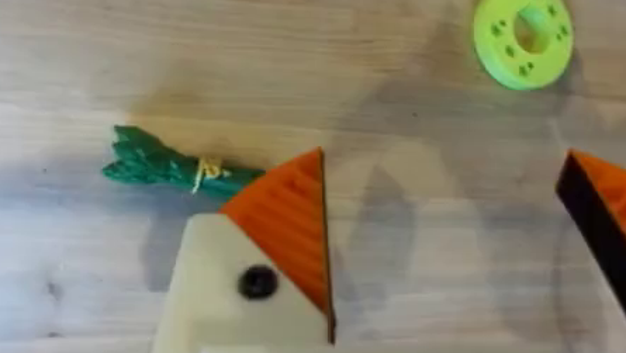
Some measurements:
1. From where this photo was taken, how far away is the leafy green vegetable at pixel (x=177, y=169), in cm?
31.0 centimeters
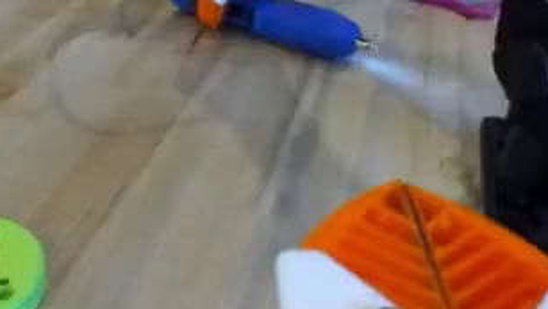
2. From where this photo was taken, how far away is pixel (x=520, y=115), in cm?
41.7 centimeters
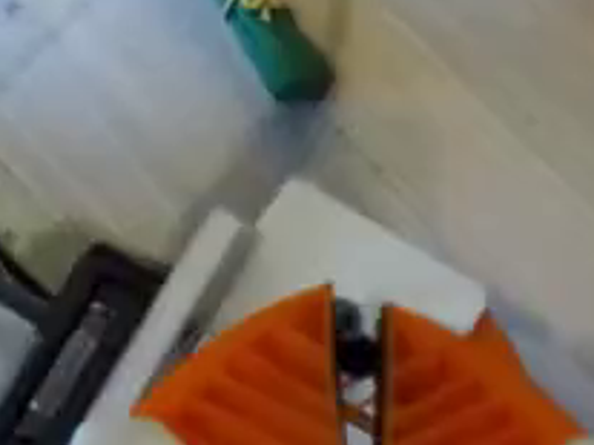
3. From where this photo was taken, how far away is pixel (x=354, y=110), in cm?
41.0 centimeters
